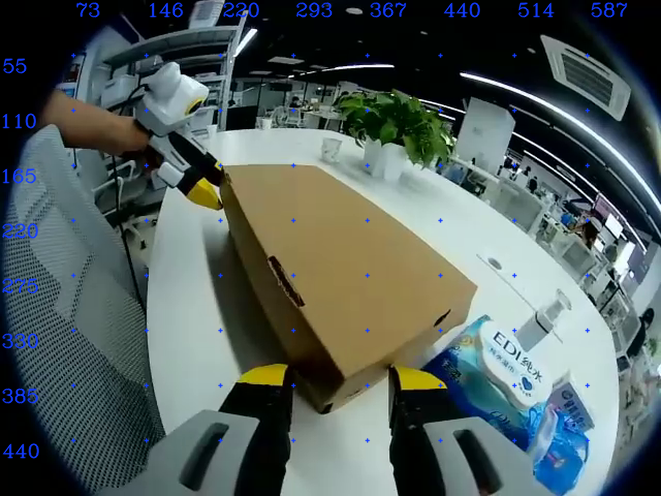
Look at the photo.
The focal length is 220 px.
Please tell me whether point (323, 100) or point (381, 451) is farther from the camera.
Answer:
point (323, 100)
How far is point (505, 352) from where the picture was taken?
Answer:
about 0.144 metres
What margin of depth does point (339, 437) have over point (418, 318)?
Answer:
about 0.022 metres
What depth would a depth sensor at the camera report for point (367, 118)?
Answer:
about 0.540 metres
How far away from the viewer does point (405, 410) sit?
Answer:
about 0.067 metres
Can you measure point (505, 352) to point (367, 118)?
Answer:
about 0.655 metres
